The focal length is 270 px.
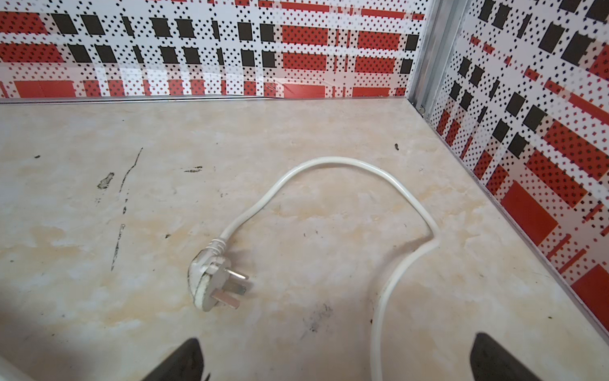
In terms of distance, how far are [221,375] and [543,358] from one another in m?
0.212

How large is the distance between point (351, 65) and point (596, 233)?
0.373 m

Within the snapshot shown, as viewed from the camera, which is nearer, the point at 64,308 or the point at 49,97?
the point at 64,308

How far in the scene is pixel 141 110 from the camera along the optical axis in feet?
1.229

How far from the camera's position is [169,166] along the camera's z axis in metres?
0.298

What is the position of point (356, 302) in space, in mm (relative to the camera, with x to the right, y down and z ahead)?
(39, 77, 195)

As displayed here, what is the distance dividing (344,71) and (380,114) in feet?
0.350

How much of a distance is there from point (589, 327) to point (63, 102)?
59.7 cm

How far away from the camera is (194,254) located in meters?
0.222

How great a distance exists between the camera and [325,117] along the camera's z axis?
0.386m

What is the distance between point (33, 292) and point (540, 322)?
14.16 inches

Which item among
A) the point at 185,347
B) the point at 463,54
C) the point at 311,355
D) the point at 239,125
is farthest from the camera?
the point at 463,54

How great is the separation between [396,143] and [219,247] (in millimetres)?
246

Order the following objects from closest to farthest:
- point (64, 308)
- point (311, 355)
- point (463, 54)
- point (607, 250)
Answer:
point (311, 355)
point (64, 308)
point (607, 250)
point (463, 54)

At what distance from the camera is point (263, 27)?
1.346 ft

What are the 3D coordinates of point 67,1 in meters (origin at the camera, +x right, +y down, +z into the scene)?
(-0.287, -0.214, 0.372)

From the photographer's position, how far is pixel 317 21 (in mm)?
409

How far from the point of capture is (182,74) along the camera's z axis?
0.440 m

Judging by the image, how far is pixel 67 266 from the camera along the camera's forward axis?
0.702ft

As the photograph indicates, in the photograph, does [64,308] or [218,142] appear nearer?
[64,308]

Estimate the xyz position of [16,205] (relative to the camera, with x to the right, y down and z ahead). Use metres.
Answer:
(-0.240, 0.013, 0.254)

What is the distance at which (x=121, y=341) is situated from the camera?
0.583 feet

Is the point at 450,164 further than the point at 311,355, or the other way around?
the point at 450,164
